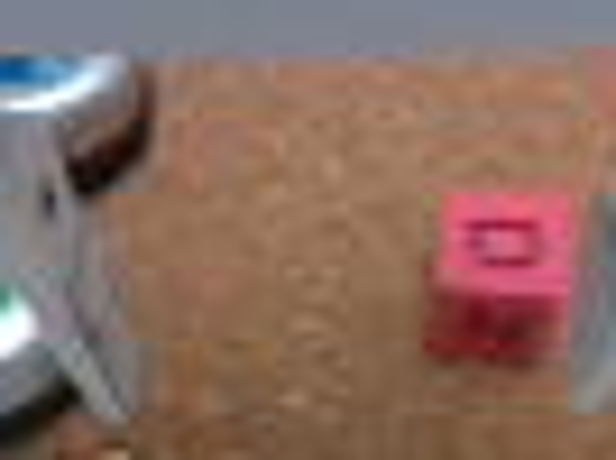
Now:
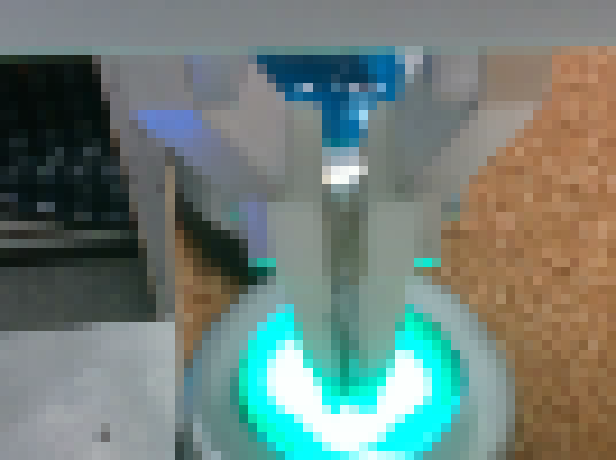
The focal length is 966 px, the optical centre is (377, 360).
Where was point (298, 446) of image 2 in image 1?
out of view
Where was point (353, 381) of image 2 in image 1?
out of view
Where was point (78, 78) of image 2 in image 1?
out of view
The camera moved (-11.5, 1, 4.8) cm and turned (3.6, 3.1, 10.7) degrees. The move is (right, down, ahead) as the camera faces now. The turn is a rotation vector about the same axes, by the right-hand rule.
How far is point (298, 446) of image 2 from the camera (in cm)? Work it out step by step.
Same point in image 1: out of view, so can't triangulate
Depth: about 17.7 cm
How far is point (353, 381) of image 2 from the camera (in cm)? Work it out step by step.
Same point in image 1: out of view, so can't triangulate
Depth: about 17.6 cm
